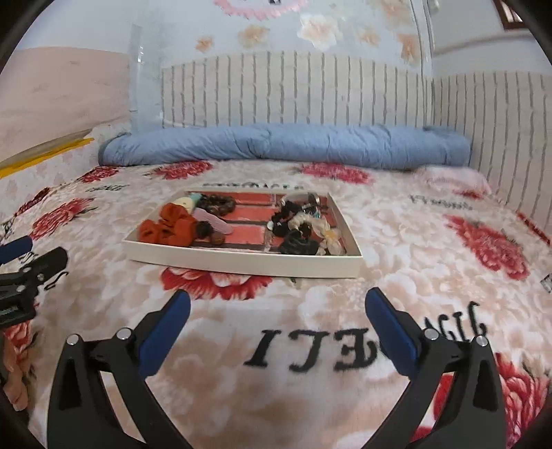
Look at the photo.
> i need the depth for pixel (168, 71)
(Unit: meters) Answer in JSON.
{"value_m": 0.994}
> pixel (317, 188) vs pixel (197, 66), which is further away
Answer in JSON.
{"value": "pixel (197, 66)"}
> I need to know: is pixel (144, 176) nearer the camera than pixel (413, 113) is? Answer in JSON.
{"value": true}
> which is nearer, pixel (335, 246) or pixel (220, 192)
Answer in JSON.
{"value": "pixel (335, 246)"}
